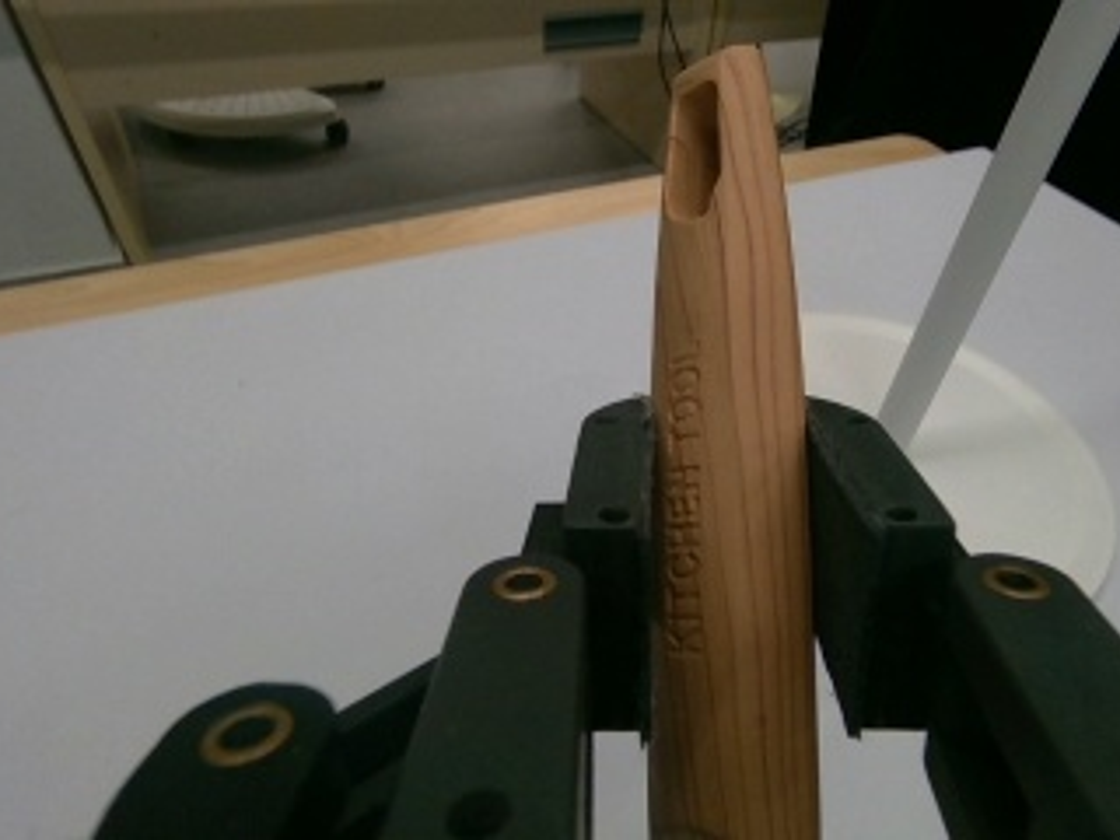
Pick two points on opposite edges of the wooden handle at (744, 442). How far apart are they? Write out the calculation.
True span ~ 1.7 cm
Edge pixels: (659, 442), (803, 442)
Span in the image = 803 - 659 = 144 px
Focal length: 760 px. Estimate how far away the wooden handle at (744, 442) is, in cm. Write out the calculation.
Distance from the camera = focal length * true span / span in the image = 760 * 1.7 / 144 = 9.0 cm
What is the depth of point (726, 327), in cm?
9.3
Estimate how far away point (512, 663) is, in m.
0.060
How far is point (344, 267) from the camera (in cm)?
47.4
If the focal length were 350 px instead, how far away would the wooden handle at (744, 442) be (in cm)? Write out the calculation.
Distance from the camera = focal length * true span / span in the image = 350 * 1.7 / 144 = 4.1 cm
